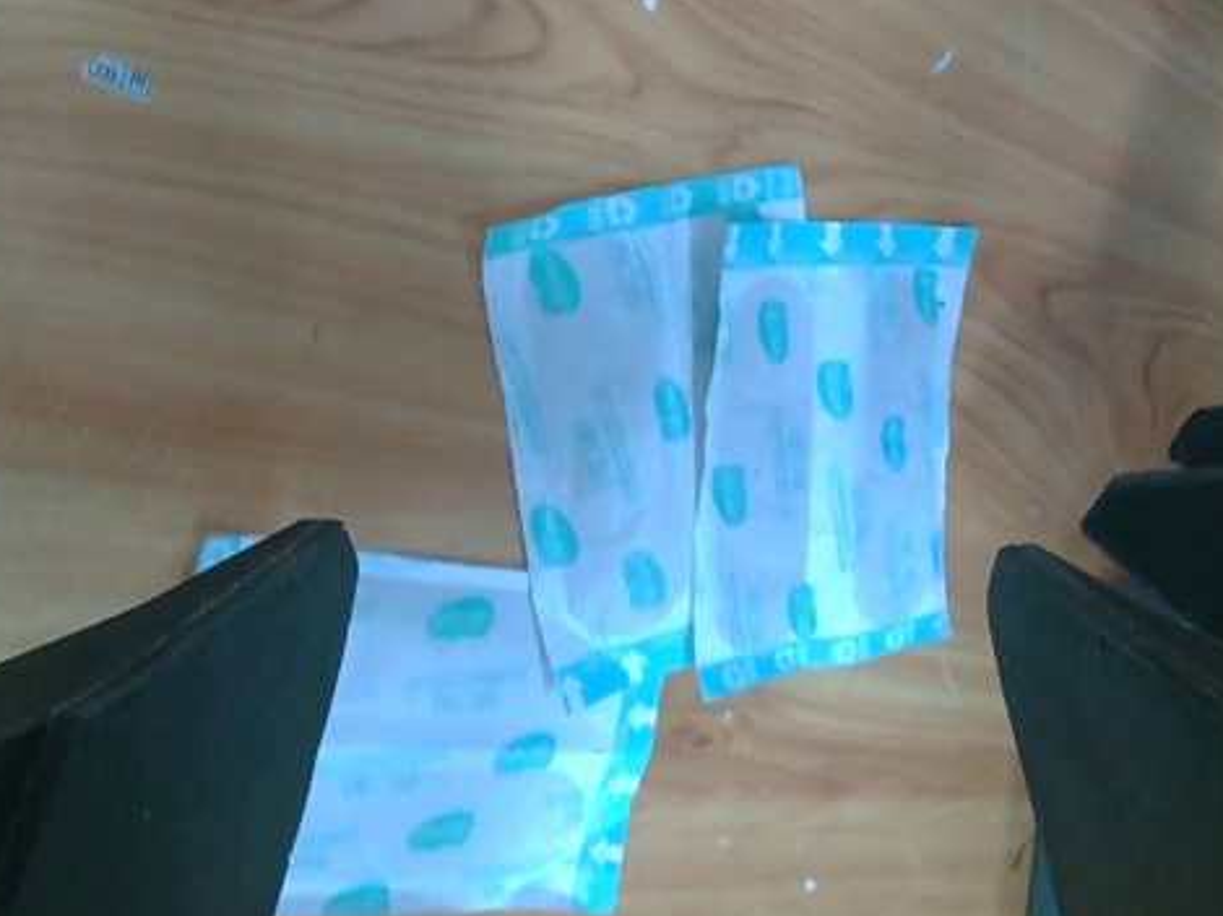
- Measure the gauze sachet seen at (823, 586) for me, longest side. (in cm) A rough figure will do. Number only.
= 9
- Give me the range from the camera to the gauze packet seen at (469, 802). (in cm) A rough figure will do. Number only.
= 20
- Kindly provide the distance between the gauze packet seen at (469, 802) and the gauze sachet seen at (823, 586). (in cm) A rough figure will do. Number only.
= 8
